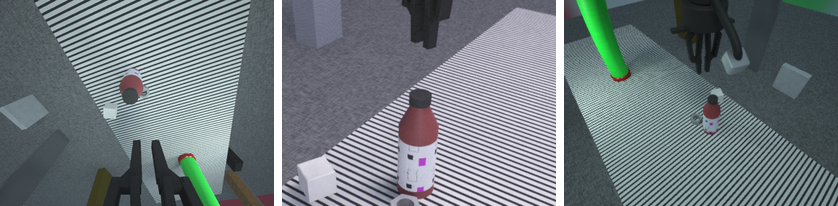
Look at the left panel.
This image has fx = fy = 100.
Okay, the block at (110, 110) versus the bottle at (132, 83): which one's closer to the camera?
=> the bottle
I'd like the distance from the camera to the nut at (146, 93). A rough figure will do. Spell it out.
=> fourteen inches
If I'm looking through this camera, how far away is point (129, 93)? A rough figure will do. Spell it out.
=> seven inches
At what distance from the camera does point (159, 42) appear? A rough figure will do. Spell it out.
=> eleven inches
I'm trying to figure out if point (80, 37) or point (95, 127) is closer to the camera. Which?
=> point (80, 37)
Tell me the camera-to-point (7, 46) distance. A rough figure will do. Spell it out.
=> forty-one inches
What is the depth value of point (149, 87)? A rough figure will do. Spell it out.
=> fourteen inches
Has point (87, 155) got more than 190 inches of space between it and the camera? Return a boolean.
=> false
